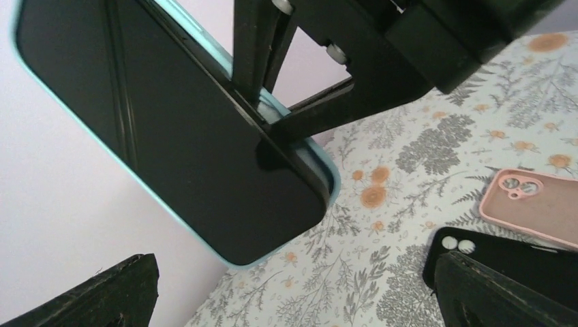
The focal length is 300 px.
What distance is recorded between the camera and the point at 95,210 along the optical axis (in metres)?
0.365

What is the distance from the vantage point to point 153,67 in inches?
4.42

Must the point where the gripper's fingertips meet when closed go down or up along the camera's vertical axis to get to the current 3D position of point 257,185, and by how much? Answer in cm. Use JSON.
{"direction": "up", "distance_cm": 2.5}

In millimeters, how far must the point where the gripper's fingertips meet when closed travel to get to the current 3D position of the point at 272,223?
35

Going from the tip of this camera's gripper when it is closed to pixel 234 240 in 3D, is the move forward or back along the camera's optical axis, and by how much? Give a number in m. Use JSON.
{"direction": "forward", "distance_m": 0.045}

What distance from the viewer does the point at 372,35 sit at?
0.244 feet

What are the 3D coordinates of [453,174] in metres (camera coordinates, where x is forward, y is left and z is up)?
(0.398, -0.222, -0.015)

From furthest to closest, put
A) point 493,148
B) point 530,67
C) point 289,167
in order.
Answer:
point 530,67 → point 493,148 → point 289,167

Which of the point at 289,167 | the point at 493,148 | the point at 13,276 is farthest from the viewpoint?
the point at 493,148

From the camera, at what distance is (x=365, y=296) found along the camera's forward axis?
14.00 inches

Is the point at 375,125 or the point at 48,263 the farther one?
the point at 375,125

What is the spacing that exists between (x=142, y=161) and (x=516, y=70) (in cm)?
54.7

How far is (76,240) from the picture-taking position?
36.0cm

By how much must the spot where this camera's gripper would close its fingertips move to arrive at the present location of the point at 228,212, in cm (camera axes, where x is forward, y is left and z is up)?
(3.9, 3.0, 1.2)

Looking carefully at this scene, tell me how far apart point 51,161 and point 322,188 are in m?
0.351

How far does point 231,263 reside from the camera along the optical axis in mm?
150

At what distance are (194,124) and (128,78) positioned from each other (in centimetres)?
3.2

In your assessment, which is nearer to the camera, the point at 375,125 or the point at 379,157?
the point at 379,157

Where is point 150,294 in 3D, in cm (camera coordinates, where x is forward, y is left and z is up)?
(9.2, 4.4, -4.1)

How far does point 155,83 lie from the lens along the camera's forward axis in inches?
4.54

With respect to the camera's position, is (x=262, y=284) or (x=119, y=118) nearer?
(x=119, y=118)

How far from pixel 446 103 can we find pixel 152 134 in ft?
1.598

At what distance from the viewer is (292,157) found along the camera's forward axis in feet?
0.371

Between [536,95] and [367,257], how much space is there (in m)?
0.327

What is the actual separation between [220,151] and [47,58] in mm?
87

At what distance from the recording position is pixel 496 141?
395 mm

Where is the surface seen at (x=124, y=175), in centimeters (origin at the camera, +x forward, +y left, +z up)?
(37.8, 21.4, -1.6)
